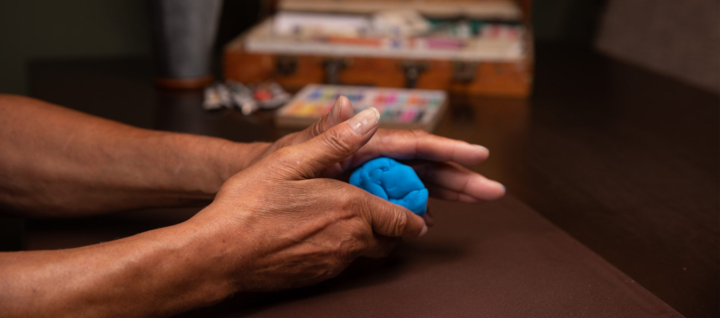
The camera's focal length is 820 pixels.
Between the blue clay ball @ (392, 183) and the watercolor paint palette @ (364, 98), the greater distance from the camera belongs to the watercolor paint palette.
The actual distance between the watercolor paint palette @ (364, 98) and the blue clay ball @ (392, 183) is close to 0.350 m.
